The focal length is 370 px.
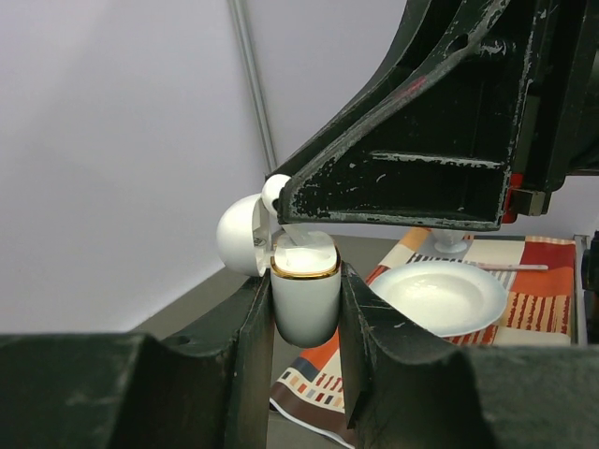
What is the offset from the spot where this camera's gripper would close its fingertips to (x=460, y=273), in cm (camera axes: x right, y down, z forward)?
(26.4, 6.3, 46.7)

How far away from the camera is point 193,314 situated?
73.0cm

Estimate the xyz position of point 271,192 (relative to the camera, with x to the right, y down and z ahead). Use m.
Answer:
(-0.011, -0.012, 0.128)

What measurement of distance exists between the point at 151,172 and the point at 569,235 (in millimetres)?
862

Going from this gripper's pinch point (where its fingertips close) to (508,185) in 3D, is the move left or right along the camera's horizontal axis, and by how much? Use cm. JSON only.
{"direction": "right", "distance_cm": 7.2}

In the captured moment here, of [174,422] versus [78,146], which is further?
[78,146]

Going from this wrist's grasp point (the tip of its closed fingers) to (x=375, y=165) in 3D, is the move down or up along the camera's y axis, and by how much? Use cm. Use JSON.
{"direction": "up", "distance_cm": 4.0}

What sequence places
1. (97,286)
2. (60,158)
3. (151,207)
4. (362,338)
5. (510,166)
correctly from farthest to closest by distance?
(151,207) → (97,286) → (60,158) → (510,166) → (362,338)

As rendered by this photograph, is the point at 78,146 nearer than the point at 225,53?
Yes

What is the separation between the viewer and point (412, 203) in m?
0.14

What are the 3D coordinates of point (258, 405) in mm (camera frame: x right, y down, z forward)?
(-11, 44, 89)

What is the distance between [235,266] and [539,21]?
12.4 cm

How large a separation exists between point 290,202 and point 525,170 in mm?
91

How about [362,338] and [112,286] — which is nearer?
[362,338]

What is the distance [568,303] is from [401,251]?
30.9 centimetres

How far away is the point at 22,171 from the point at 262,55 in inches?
24.47

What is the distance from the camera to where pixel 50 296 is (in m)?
0.62

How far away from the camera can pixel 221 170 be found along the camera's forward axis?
0.93 m

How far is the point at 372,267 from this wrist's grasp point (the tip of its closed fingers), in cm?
63.9

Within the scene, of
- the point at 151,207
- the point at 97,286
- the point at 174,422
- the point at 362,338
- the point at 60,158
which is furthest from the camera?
the point at 151,207

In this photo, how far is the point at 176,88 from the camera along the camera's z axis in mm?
806

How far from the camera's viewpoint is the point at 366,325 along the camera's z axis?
0.09 metres

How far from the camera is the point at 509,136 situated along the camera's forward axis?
0.12 metres

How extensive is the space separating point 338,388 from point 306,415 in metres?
0.06

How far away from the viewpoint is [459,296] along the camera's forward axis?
1.950ft

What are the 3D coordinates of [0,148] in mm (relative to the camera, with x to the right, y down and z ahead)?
(-470, -119, 559)

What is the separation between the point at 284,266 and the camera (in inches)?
4.33
